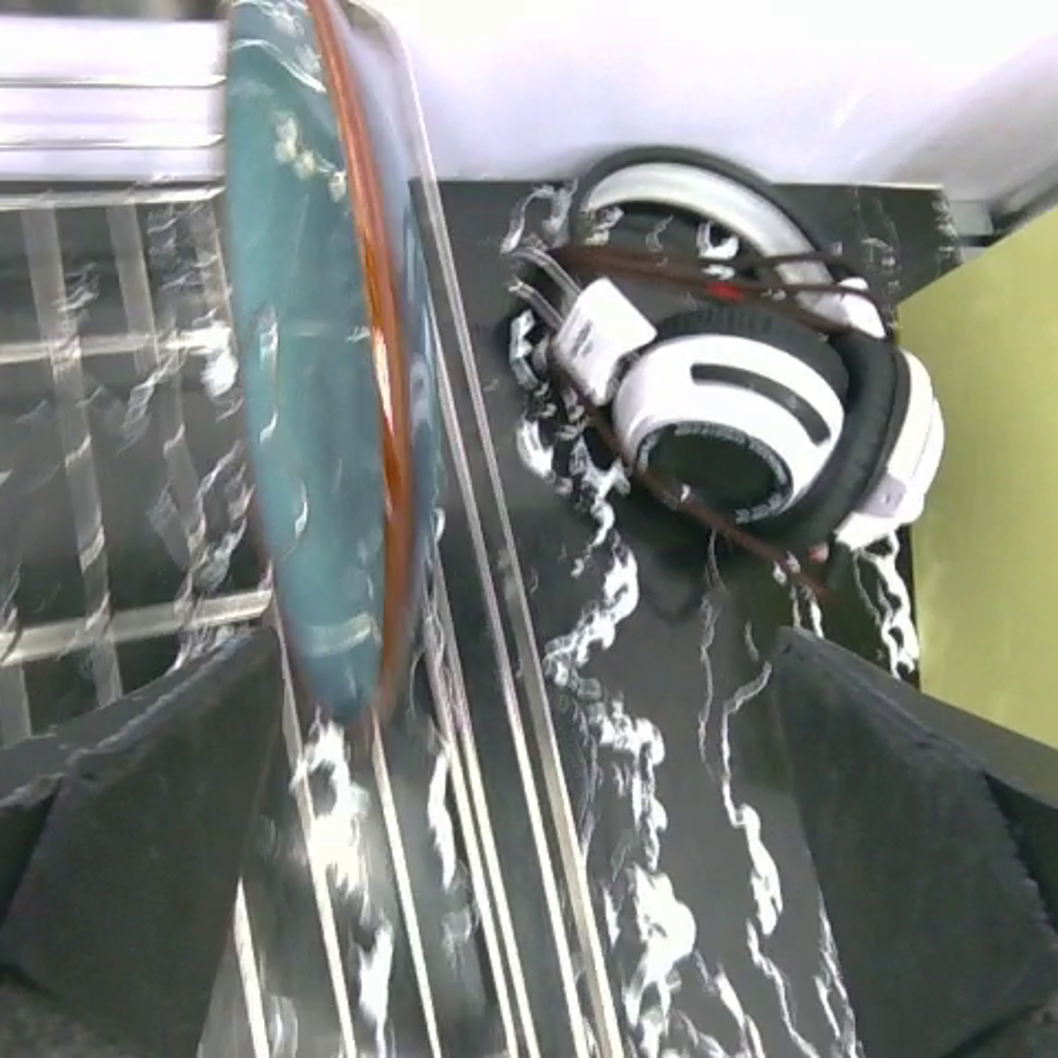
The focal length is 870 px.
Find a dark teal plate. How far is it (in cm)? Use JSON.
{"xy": [336, 336], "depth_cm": 16.3}
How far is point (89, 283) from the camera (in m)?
0.355
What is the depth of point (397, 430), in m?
0.165
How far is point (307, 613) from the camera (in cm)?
18.2
